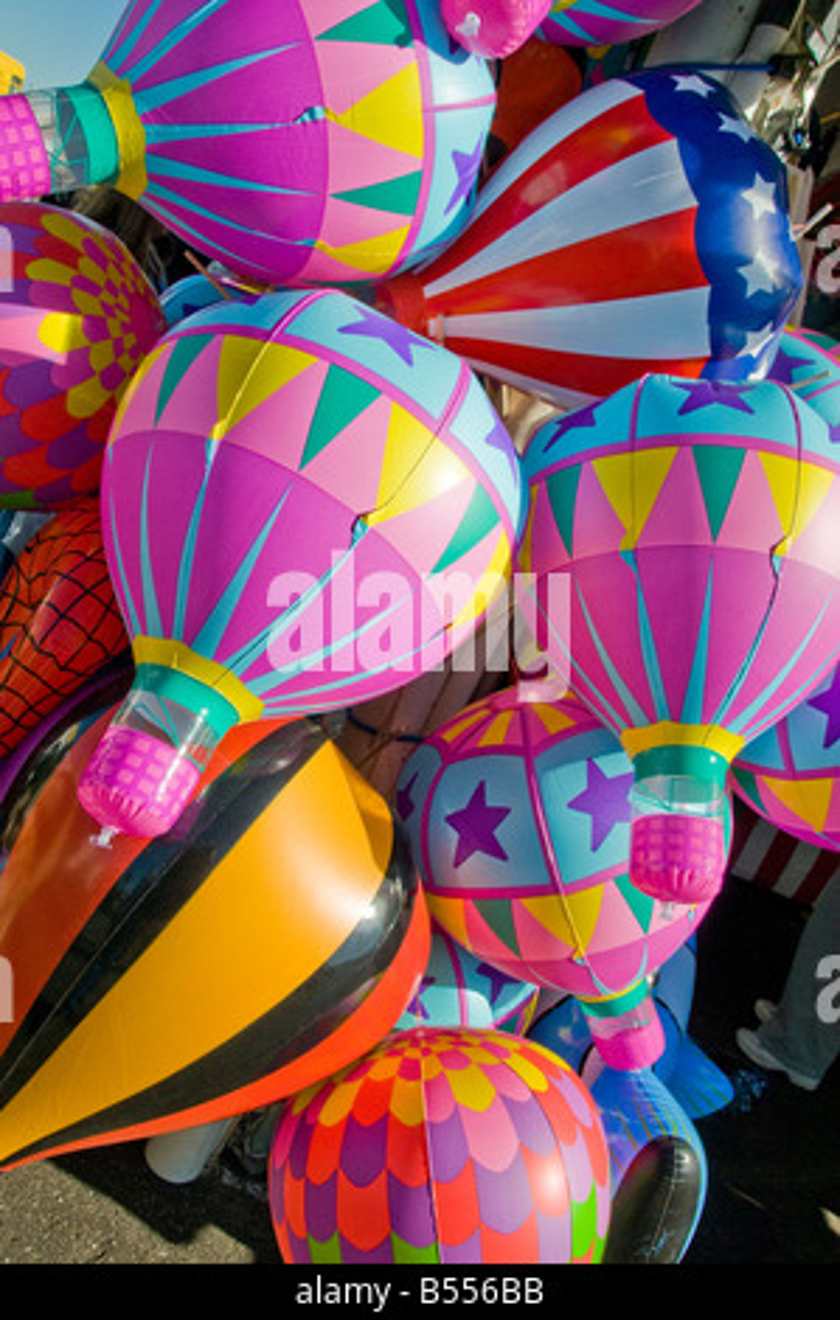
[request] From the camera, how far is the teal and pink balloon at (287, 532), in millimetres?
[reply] Roughly 1246 millimetres.
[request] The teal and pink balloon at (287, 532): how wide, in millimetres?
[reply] Roughly 365 millimetres.
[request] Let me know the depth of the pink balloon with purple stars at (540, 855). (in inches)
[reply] The pink balloon with purple stars at (540, 855) sits about 60.1 inches away.
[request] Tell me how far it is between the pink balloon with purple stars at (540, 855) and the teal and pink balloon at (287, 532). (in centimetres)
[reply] That's roughly 49.5 centimetres.
